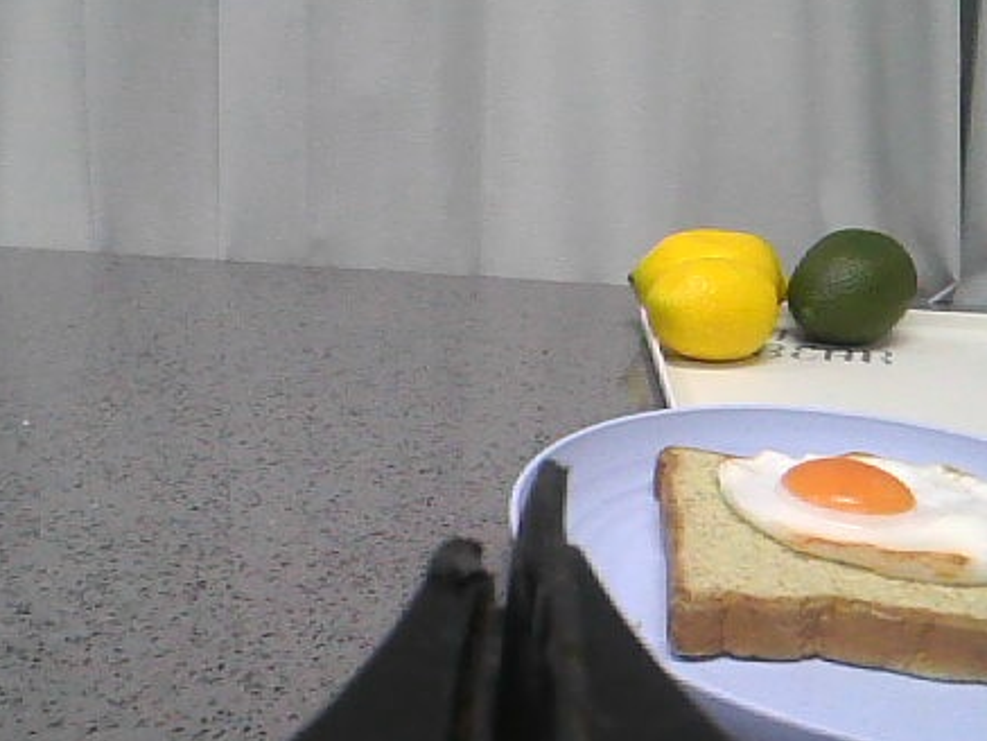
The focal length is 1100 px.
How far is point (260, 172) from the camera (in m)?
0.771
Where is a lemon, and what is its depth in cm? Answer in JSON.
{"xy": [712, 308], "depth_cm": 58.2}
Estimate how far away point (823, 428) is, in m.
0.440
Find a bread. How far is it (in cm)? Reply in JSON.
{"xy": [748, 599], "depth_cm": 30.7}
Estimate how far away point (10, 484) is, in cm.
41.3
